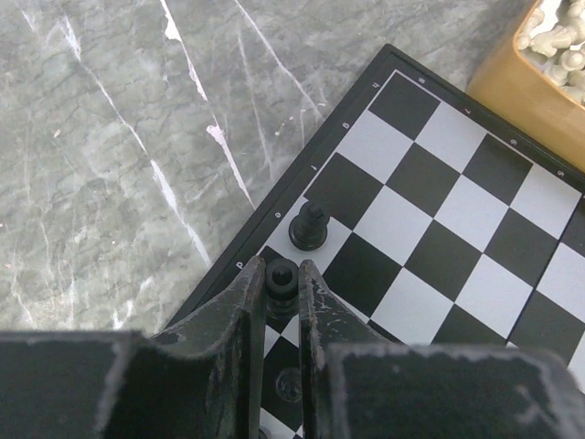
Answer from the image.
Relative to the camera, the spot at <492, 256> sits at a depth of 20.5 cm.
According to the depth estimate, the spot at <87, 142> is 22.5 cm from the camera.
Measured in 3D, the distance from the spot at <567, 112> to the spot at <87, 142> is 26.0 cm.
